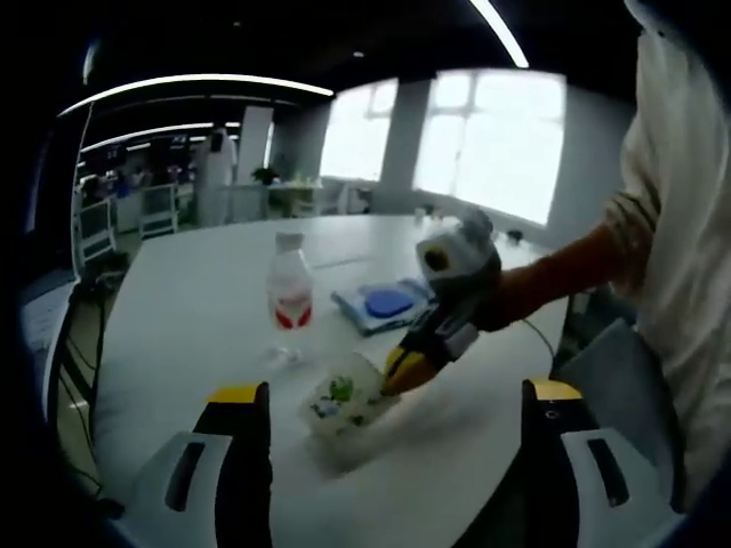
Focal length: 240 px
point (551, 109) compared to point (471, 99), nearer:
Point (551, 109).
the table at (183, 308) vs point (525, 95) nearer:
The table at (183, 308).
